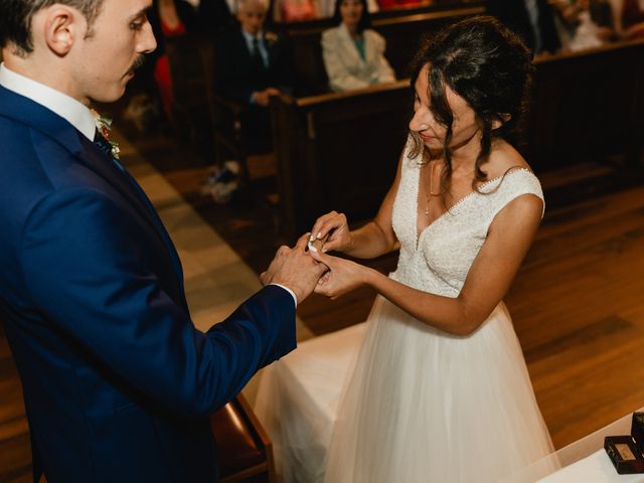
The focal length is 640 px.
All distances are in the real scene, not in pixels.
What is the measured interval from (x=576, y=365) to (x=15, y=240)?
9.71 feet

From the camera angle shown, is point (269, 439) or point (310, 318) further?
point (310, 318)

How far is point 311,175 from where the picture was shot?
443 cm

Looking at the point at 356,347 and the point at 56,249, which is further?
the point at 356,347

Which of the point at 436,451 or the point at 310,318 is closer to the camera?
the point at 436,451

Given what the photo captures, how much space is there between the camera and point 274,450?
256 centimetres

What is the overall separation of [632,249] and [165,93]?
507 cm

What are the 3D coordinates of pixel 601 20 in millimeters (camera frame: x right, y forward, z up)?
(2760, 6301, 2183)

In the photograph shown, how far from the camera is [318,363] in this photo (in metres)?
2.48

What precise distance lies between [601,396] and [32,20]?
293 centimetres

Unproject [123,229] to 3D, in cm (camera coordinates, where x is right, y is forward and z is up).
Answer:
(-35, 111, 2)

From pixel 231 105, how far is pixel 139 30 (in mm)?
4153

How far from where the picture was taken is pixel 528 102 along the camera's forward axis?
5.71 ft

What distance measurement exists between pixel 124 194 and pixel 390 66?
5.25m

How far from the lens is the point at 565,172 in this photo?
5.71m

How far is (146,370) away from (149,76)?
6.86 metres

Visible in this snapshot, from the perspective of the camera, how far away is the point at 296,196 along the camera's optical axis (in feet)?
14.6

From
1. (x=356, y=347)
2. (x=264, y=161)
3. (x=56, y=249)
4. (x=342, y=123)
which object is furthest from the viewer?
(x=264, y=161)

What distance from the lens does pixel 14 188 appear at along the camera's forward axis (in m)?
1.07

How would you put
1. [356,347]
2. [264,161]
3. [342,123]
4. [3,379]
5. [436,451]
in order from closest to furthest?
1. [436,451]
2. [356,347]
3. [3,379]
4. [342,123]
5. [264,161]

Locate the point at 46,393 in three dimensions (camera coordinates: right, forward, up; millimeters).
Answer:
(-591, 1368, -327)

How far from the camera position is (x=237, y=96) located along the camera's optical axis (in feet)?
17.9

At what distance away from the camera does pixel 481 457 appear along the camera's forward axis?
1929 millimetres
